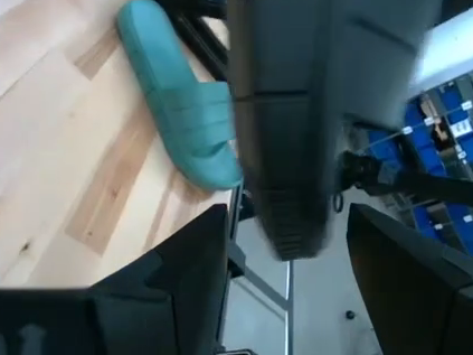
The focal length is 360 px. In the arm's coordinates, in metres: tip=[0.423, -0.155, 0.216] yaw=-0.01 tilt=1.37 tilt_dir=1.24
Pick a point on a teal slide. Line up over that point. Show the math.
Teal slide: at (190, 103)
Where the gripper would land: (290, 220)
Gap right in the image ≈ 0.075 m (as if seen from straight overhead; perspective puts the point's pixel left of the landing spot)
Gap up in the image ≈ 0.287 m
Image right, in the arm's axes = (cos(yaw), sin(yaw)) = (cos(-0.01), sin(-0.01)) = (1.000, -0.010)
Image up, in the arm's axes = (-sin(yaw), cos(yaw)) = (0.010, 1.000)
Move = gap right × image right + gap up × image up = 0.075 × (1.000, -0.010) + 0.287 × (0.010, 1.000) = (0.078, 0.286) m
New position = tip + move = (0.423, -0.155) + (0.078, 0.286) = (0.501, 0.131) m
Length of the move = √(0.078² + 0.286²) = 0.296 m
Lined up before moving (within 0.02 m)? 0.296 ≥ 0.02, so no
